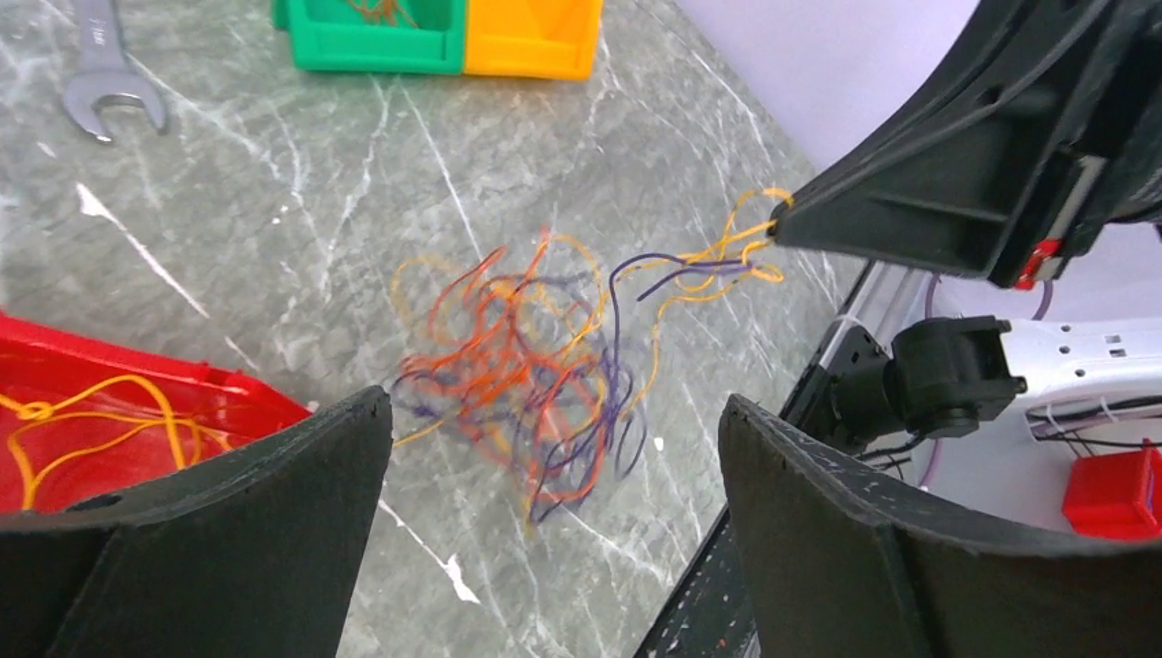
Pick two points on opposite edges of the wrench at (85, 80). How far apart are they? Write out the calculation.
Physical size ≈ 4.0 cm
Edges: (63, 92), (128, 60)
Apparent size = sqrt((128 - 63)^2 + (92 - 60)^2) = 72 px
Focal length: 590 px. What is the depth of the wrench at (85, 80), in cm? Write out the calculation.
Distance = focal length * physical size / apparent size = 590 * 4.0 / 72 = 32.8 cm
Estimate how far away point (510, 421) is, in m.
0.399
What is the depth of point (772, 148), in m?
0.663
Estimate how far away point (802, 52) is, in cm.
66.5
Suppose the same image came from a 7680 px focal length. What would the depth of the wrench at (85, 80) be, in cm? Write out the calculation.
Distance = focal length * physical size / apparent size = 7680 * 4.0 / 72 = 426.7 cm
